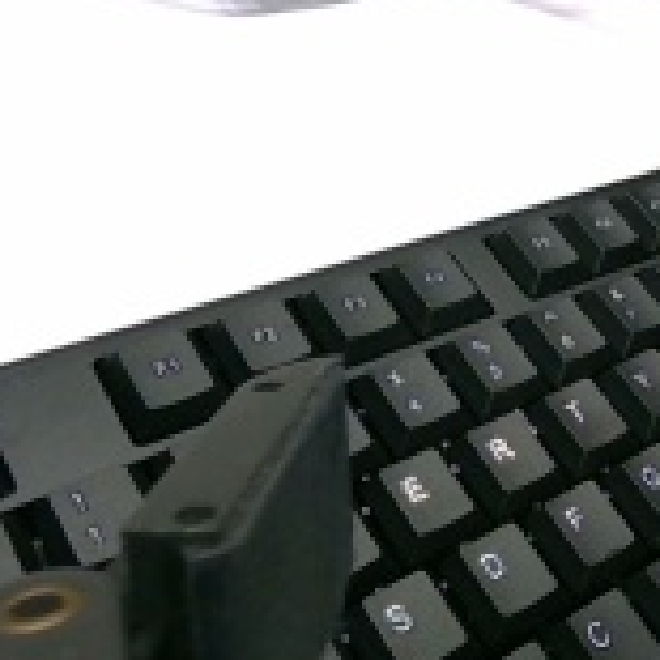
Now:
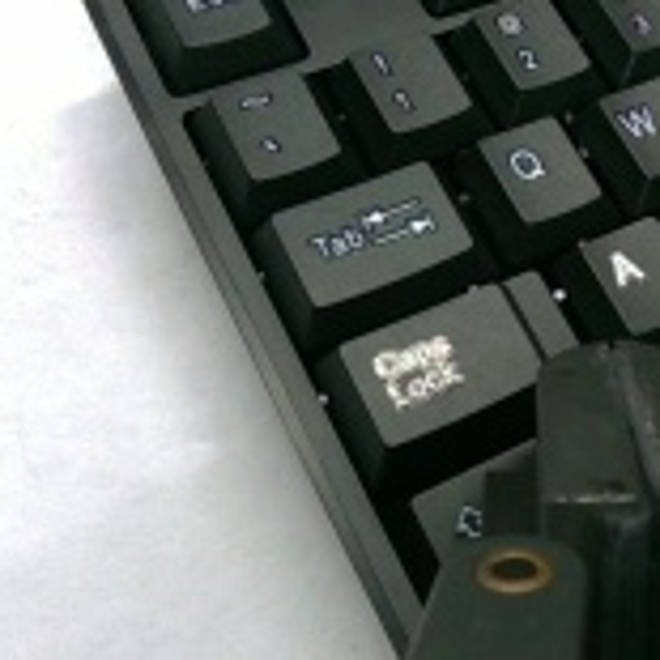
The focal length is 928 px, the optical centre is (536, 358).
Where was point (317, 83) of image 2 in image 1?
[16, 519]
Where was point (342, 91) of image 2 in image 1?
[42, 523]
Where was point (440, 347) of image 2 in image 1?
out of view
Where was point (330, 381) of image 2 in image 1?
out of view
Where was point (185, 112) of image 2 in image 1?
out of view
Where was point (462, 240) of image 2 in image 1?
out of view
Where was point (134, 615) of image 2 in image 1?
out of view
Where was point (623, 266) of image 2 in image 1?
out of view
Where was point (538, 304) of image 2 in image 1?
out of view
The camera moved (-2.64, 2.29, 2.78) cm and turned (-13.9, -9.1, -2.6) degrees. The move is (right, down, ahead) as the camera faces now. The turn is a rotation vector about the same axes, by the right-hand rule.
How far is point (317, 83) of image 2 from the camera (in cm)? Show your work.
Same point in image 1: (16, 519)
Lens distortion: small
With the camera's turn undone = (16, 519) rotated by (13.9, 9.1, 2.6) degrees = (198, 270)
Parallax in y = 270 - 83 = 187 px
Pixels from centre = 270 - 358 = -88 px
Depth = (focal length * move down - pixels from centre * move ahead) / parallax = (928 * 2.29 - (-88) * 2.78) / 187 = (2125.12 - (-244.64)) / 187 = 2369.76 / 187 = 12.7 cm
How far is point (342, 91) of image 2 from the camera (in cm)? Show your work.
Same point in image 1: (42, 523)
Lens distortion: small
With the camera's turn undone = (42, 523) rotated by (13.9, 9.1, 2.6) degrees = (221, 275)
Parallax in y = 275 - 91 = 184 px
Pixels from centre = 275 - 358 = -83 px
Depth = (focal length * move down - pixels from centre * move ahead) / parallax = (928 * 2.29 - (-83) * 2.78) / 184 = (2125.12 - (-230.74)) / 184 = 2355.86 / 184 = 12.8 cm
